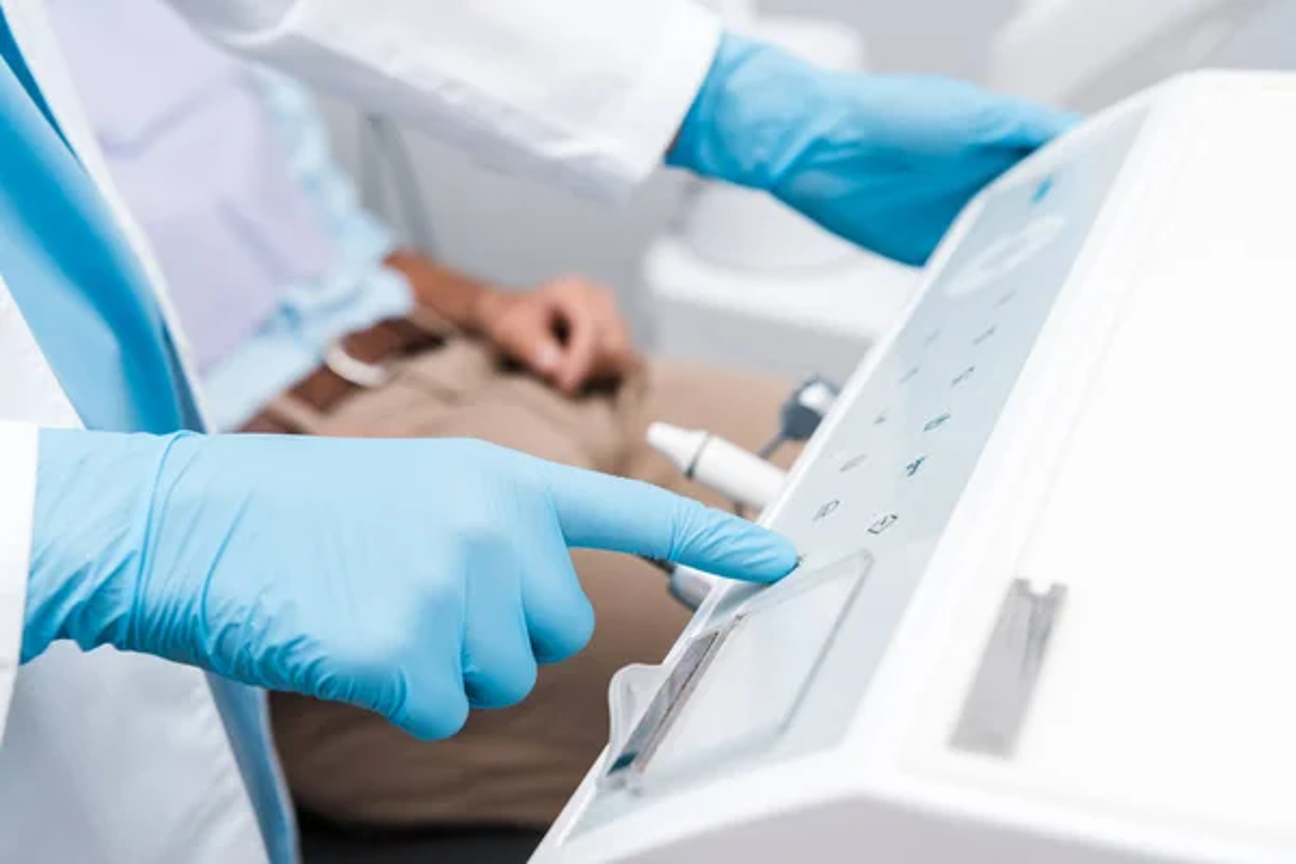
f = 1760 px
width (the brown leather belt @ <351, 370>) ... 2.9 cm
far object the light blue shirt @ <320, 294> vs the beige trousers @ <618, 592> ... the light blue shirt
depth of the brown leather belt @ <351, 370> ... 99.1 cm
